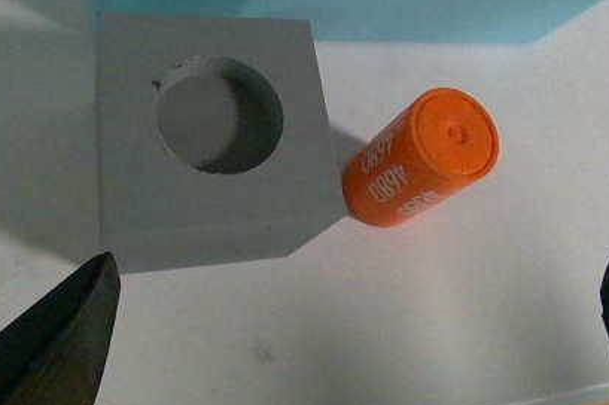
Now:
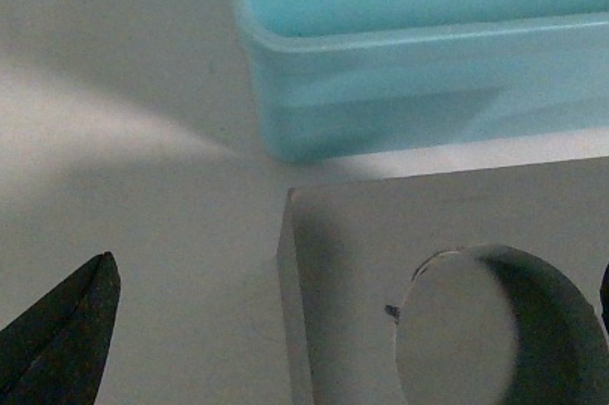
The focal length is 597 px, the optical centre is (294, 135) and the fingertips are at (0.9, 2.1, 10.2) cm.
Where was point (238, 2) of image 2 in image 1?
out of view
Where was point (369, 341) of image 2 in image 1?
[139, 98]
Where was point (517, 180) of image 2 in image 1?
[243, 25]
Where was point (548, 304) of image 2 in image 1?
[258, 101]
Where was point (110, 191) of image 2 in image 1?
out of view
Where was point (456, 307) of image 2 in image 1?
[202, 99]
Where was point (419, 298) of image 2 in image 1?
[179, 91]
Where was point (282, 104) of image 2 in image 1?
out of view
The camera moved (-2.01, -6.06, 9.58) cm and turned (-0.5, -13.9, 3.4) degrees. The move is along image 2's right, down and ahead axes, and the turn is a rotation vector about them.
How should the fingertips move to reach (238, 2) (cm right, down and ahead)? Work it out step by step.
Match in image 1: out of view, so can't triangulate
Depth by eye ≈ 14.1 cm
Right of the camera = (x - centre x) × depth / focal length = (238 - 294) × 14.1 / 597 = -1.3 cm
Down from the camera = (y - centre y) × depth / focal length = (2 - 135) × 14.1 / 597 = -3.1 cm
Offset = (right, down, depth) - fingertips = (-1.3, -3.1, 14.1) - (0.9, 2.1, 10.2) = (-2.2, -5.2, 3.9) cm
Between the fingers? no
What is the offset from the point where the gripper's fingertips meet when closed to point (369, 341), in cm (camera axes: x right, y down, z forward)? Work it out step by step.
Match in image 1: (139, 98)
Lens distortion: small
Corrected for the turn = (139, 98) rotated by (0.5, 13.9, -3.4) degrees = (285, 99)
Parallax in y = 99 - 341 = -242 px
Pixels from centre = 99 - 135 = -36 px
Depth = (focal length × move down - pixels from centre × move ahead) / parallax = (597 × (-6.06) - (-36) × 9.58) / (-242) = (-3617.82 - (-344.88)) / (-242) = -3272.94 / (-242) = 13.5 cm
Right of the camera = (x - centre x) × depth / focal length = (369 - 294) × 13.5 / 597 = 1.7 cm
Down from the camera = (y - centre y) × depth / focal length = (341 - 135) × 13.5 / 597 = 4.7 cm
Offset = (right, down, depth) - fingertips = (1.7, 4.7, 13.5) - (0.9, 2.1, 10.2) = (0.8, 2.6, 3.3) cm
Between the fingers? no
